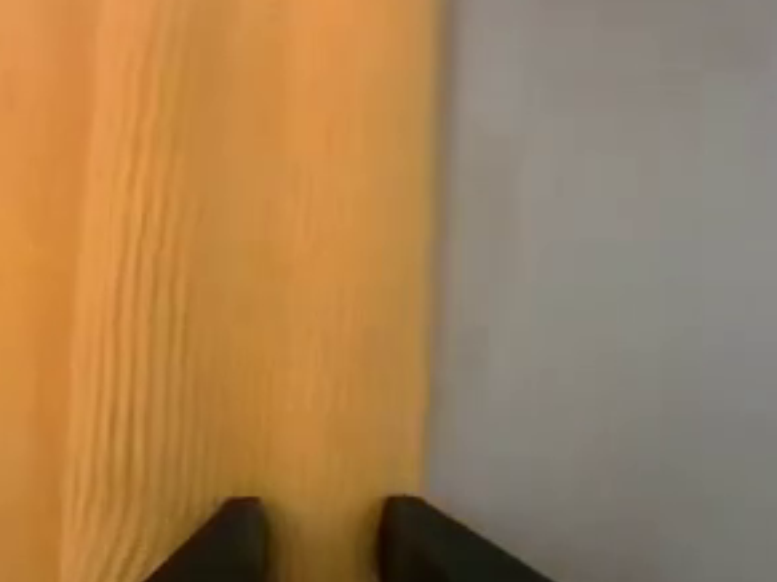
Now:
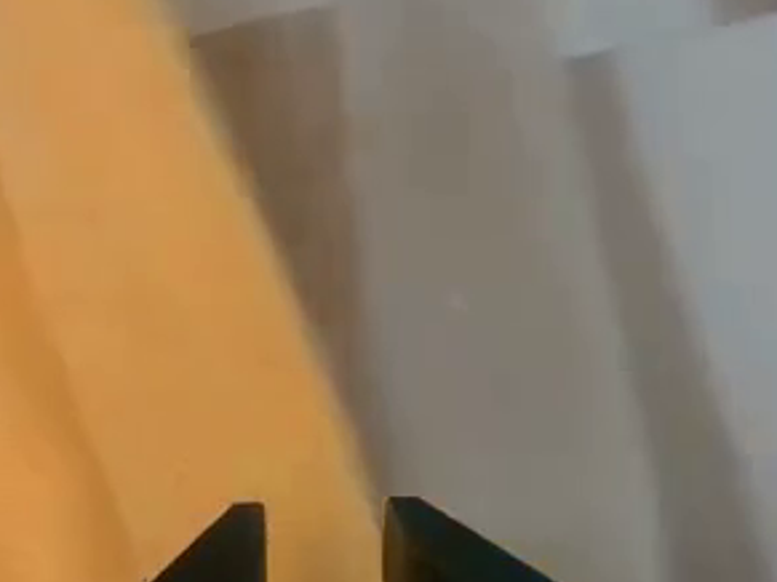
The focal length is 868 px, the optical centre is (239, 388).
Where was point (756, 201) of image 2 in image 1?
out of view
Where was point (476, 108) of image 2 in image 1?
out of view
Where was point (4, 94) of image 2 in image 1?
out of view
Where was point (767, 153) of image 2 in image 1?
out of view
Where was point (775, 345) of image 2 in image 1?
out of view
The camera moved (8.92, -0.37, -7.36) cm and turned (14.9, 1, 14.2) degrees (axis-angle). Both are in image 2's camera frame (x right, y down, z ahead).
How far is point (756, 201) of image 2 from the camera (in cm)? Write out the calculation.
Same point in image 1: out of view, so can't triangulate
Estimated depth ≈ 15.3 cm
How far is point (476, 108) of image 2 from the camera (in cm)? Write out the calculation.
Same point in image 1: out of view, so can't triangulate
Estimated depth ≈ 17.1 cm
